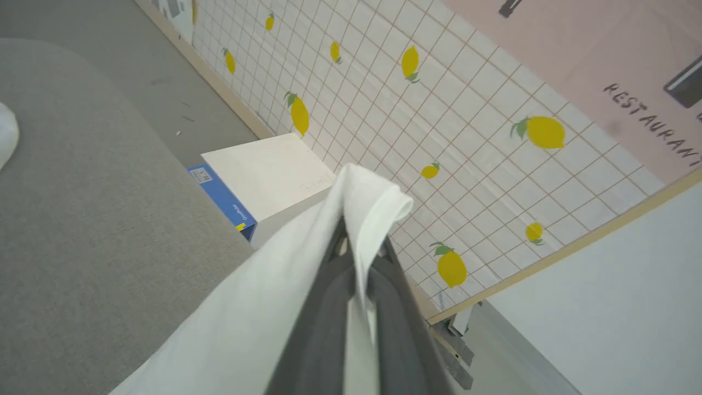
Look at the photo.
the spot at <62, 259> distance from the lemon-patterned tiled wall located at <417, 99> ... 23.2 inches
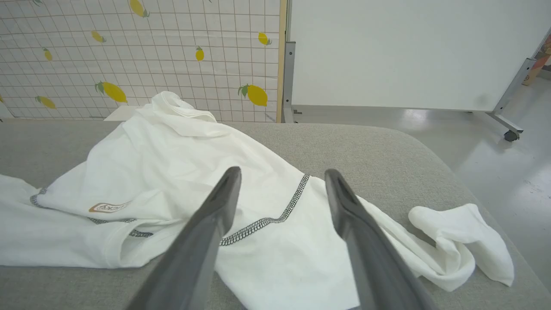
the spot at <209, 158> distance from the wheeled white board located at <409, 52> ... 40.4 inches
